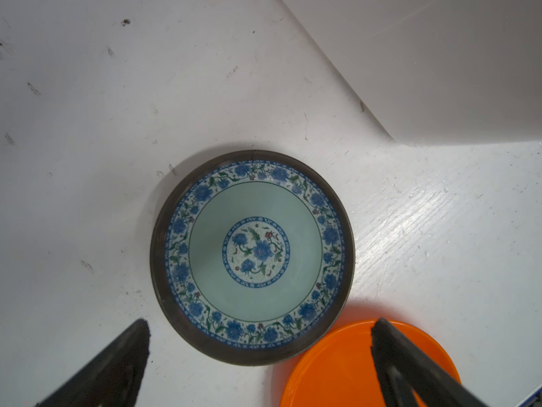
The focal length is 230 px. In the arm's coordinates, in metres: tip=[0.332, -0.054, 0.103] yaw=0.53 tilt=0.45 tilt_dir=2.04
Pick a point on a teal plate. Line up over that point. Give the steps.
Teal plate: pixel (253, 243)
Where the gripper would land: (254, 264)
Error right in the image ≈ 0.000 m
Error up in the image ≈ 0.015 m
Image right, in the arm's axes = (cos(yaw), sin(yaw)) = (cos(0.53), sin(0.53)) = (0.863, 0.506)
Image up, in the arm's axes = (-sin(yaw), cos(yaw)) = (-0.506, 0.863)
Move = error right × image right + error up × image up = 0.000 × (0.863, 0.506) + 0.015 × (-0.506, 0.863) = (-0.008, 0.013) m
Goal = tip + move = (0.332, -0.054) + (-0.008, 0.013) = (0.324, -0.041) m
Length of the move = √((-0.008)² + 0.013²) = 0.015 m
Lined up already (within 0.02 m)? 0.015 < 0.02, so yes
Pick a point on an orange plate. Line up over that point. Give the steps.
Orange plate: pixel (332, 378)
Where the gripper would land: (254, 264)
Error right in the image ≈ 0.065 m
Error up in the image ≈ -0.093 m
Image right, in the arm's axes = (cos(yaw), sin(yaw)) = (cos(0.53), sin(0.53)) = (0.863, 0.506)
Image up, in the arm's axes = (-sin(yaw), cos(yaw)) = (-0.506, 0.863)
Move = error right × image right + error up × image up = 0.065 × (0.863, 0.506) + (-0.093) × (-0.506, 0.863) = (0.103, -0.047) m
Goal = tip + move = (0.332, -0.054) + (0.103, -0.047) = (0.435, -0.101) m
Length of the move = √(0.103² + (-0.047)²) = 0.113 m
Lined up already (within 0.02 m)? 0.113 ≥ 0.02, so no
